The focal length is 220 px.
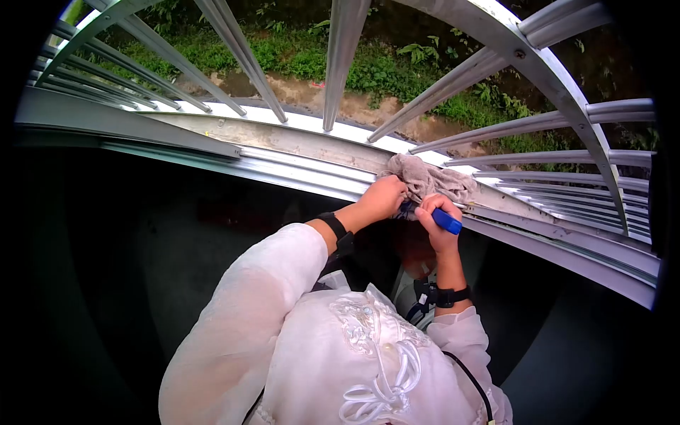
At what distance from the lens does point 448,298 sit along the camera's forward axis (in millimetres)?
313

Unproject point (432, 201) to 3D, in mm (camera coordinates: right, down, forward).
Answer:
(157, -3, 324)

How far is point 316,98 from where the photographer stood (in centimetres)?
185.4

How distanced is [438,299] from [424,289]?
1.52 inches

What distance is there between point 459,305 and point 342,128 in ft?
1.51

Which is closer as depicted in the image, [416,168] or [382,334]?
[382,334]

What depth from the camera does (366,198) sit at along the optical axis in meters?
0.41

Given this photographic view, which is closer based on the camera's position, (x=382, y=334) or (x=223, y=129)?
(x=382, y=334)

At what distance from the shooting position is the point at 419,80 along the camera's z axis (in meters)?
1.77

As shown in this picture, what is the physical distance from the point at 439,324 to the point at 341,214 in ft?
0.87

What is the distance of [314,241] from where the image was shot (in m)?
0.30

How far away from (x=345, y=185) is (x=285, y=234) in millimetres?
247

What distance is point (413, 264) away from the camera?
1.13 m

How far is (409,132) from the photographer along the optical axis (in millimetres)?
1935

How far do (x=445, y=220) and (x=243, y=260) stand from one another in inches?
11.03

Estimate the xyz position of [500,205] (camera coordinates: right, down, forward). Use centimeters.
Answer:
(56.0, 0.7, 58.0)

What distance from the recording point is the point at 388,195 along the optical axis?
0.40m

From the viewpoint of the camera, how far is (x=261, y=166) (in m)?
0.48

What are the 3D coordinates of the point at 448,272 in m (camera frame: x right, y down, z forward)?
(0.193, 0.118, 0.321)

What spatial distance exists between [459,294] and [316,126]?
473mm
